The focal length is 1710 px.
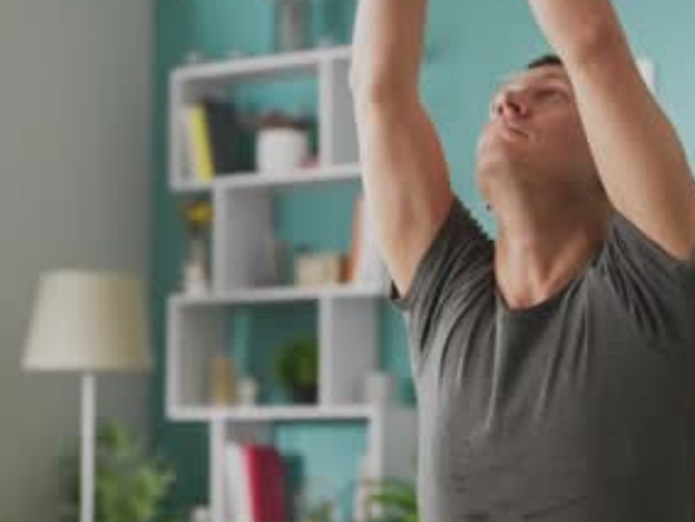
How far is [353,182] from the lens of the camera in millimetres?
4922

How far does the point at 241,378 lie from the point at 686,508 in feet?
13.6

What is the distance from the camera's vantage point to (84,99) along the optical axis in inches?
209

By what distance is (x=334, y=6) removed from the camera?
200 inches

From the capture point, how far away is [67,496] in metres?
5.11

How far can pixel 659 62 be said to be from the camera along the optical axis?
4372mm

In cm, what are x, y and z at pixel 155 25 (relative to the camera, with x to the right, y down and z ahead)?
(-62, -76, 555)

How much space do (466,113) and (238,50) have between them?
89 centimetres

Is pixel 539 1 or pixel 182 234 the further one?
pixel 182 234

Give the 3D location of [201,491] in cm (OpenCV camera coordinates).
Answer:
(-44, 70, 523)

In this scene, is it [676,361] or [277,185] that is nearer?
[676,361]

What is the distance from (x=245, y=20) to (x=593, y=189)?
4.19m

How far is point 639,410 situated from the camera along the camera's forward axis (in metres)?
1.01

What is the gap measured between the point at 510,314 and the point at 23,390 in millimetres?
4114

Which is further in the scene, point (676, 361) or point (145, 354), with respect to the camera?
point (145, 354)

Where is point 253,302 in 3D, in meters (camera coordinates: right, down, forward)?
(-0.28, 0.12, 5.13)

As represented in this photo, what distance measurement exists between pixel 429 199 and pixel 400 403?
142 inches

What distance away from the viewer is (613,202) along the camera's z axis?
1.07 meters

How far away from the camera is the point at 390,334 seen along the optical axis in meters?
4.85

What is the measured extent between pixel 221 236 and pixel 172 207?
0.51m

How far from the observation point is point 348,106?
4868 millimetres
